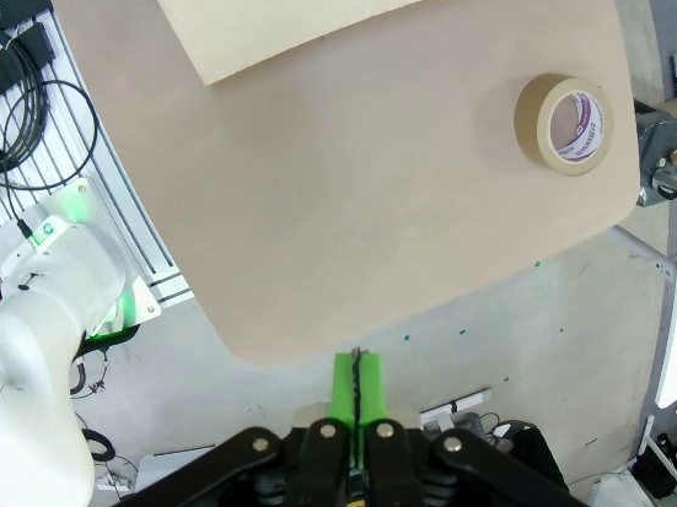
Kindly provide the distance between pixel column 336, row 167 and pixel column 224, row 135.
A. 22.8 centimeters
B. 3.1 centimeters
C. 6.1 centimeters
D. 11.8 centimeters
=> D. 11.8 centimeters
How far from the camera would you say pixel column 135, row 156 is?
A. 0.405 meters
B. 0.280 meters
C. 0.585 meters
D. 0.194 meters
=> A. 0.405 meters
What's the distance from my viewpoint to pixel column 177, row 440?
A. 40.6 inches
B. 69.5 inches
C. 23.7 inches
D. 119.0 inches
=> B. 69.5 inches
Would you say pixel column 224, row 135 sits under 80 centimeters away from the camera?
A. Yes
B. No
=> A. Yes
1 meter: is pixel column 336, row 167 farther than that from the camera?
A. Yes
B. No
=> B. No
